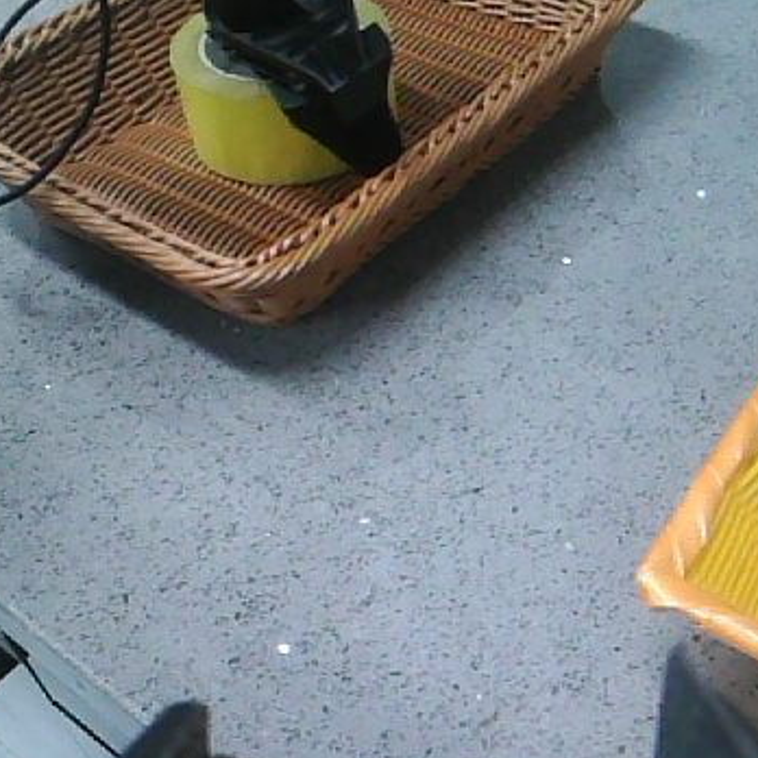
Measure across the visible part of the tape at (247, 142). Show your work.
Actual size: about 8.7 cm
Edge pixels: (170, 53), (293, 182)
Size in the image = sqrt((293 - 170)^2 + (182 - 53)^2) = 178 px
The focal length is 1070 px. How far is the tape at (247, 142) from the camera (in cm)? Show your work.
Distance = focal length * actual size / size in the image = 1070 * 8.7 / 178 = 52.3 cm
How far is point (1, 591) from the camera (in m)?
0.411
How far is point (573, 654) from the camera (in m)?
0.378
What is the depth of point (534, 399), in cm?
45.8
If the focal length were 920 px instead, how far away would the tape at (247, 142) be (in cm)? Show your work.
Distance = focal length * actual size / size in the image = 920 * 8.7 / 178 = 45.0 cm
